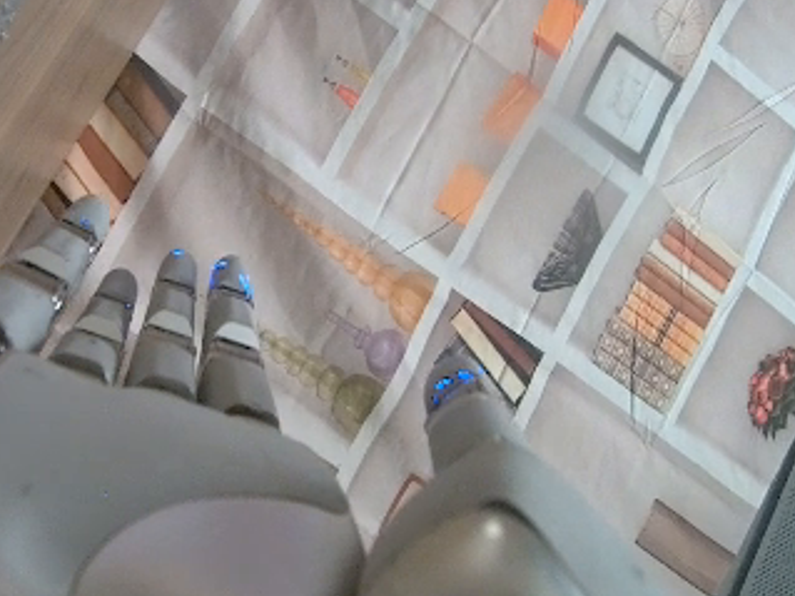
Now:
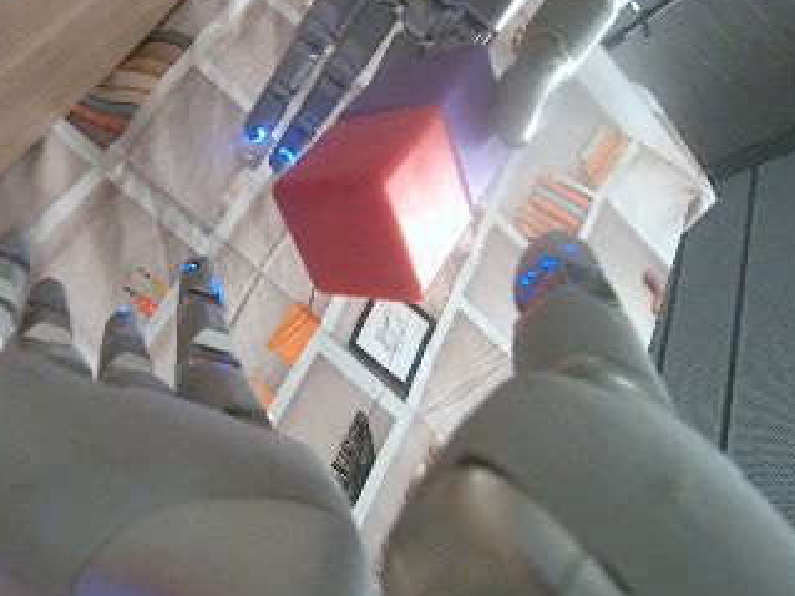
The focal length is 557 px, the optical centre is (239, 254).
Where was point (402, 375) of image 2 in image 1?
[637, 145]
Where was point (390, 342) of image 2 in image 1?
[624, 110]
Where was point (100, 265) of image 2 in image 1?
[296, 56]
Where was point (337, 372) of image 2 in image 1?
[561, 148]
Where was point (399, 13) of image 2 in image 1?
out of view
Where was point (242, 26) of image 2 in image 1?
out of view
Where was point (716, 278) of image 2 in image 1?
out of view
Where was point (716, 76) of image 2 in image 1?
out of view
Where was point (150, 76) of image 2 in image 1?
out of view
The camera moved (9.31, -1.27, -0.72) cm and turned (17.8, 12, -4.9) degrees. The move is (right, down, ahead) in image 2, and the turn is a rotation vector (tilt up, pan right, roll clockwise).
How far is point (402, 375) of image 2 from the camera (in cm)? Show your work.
In image 1: (637, 145)
Lens distortion: small, but non-square pixels can throw off triangulation
Depth by eye ≈ 67.5 cm
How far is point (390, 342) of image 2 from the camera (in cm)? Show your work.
In image 1: (624, 110)
Lens distortion: small, but non-square pixels can throw off triangulation
Depth by eye ≈ 68.1 cm
